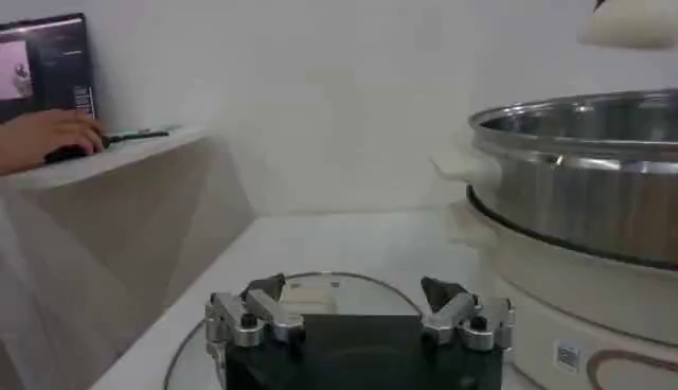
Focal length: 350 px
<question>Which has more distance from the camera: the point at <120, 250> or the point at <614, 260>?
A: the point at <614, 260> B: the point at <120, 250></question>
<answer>B</answer>
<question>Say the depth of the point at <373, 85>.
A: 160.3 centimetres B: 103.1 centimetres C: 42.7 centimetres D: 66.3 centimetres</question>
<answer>D</answer>
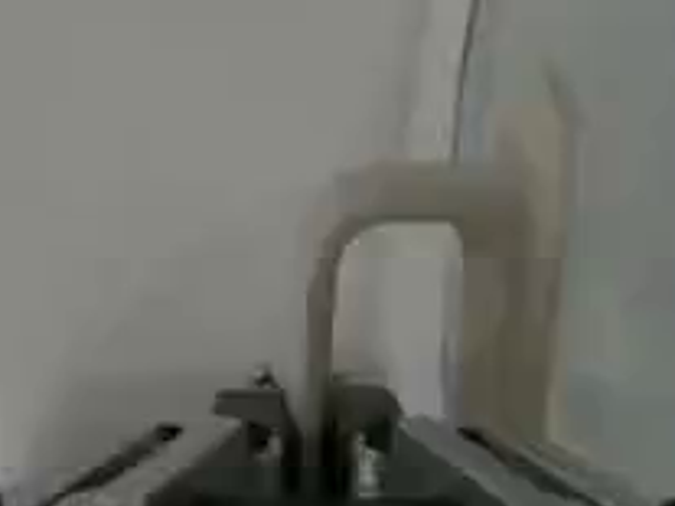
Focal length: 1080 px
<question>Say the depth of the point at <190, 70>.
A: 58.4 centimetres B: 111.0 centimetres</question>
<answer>A</answer>
